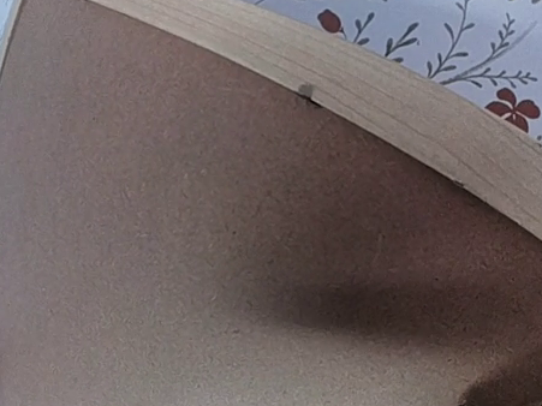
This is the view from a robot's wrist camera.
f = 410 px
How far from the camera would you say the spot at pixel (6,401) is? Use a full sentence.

The spot at pixel (6,401) lies at roughly 26.0 cm from the camera.

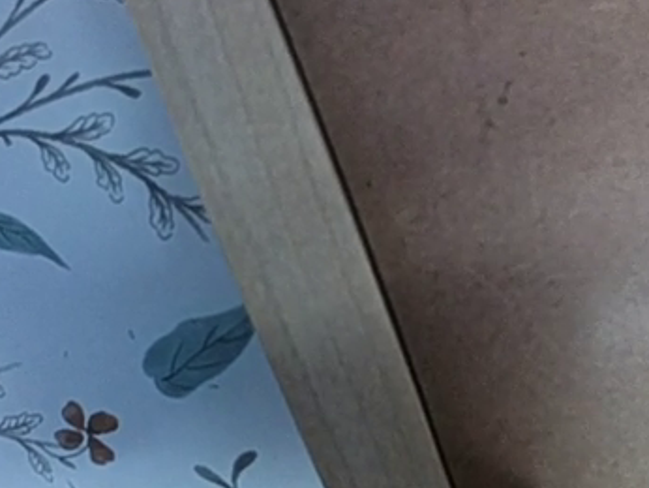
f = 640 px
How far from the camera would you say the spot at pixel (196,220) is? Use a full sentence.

The spot at pixel (196,220) lies at roughly 11.1 cm from the camera.

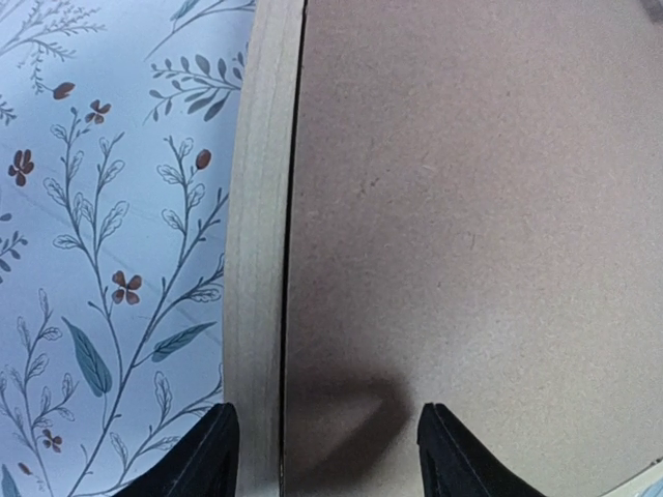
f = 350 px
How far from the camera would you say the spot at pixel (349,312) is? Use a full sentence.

The spot at pixel (349,312) lies at roughly 11.8 cm from the camera.

